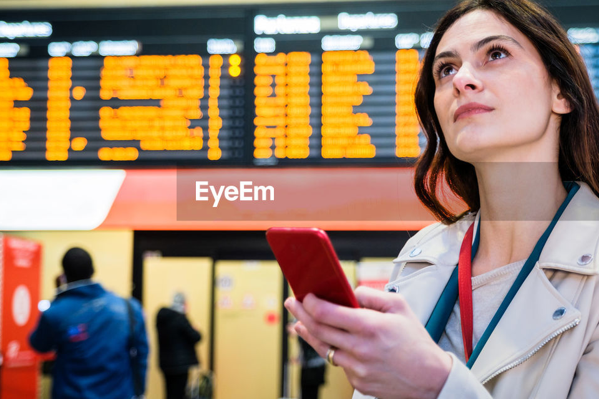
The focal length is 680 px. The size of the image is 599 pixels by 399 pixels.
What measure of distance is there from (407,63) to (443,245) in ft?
7.92

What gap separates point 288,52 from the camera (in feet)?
12.1

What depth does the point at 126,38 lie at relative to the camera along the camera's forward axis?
3750 millimetres

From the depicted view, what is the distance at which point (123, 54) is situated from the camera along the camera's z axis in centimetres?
374

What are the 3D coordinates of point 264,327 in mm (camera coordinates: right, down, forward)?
(-500, 1815, 9615)

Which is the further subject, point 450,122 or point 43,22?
point 43,22

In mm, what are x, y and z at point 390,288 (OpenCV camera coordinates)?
(180, 175, 1341)

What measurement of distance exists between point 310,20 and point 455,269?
2.69m

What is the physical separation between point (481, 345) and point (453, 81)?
45cm

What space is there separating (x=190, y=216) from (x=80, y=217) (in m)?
4.40

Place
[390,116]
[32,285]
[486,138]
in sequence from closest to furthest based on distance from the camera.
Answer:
[486,138]
[390,116]
[32,285]

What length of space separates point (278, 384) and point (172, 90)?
6.67 metres

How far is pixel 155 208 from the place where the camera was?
13.7 feet

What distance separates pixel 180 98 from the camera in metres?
3.66

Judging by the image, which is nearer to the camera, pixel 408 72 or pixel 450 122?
pixel 450 122

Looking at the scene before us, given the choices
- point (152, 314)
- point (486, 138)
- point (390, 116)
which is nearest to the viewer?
point (486, 138)

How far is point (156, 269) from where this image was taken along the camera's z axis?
972 centimetres

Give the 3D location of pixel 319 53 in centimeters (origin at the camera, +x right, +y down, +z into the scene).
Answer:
(11, -79, 366)

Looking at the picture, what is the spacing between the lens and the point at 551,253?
1.11m

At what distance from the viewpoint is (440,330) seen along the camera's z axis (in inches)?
47.7

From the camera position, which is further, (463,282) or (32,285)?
(32,285)

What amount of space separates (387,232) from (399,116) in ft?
6.34

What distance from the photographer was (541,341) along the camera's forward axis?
3.33 feet
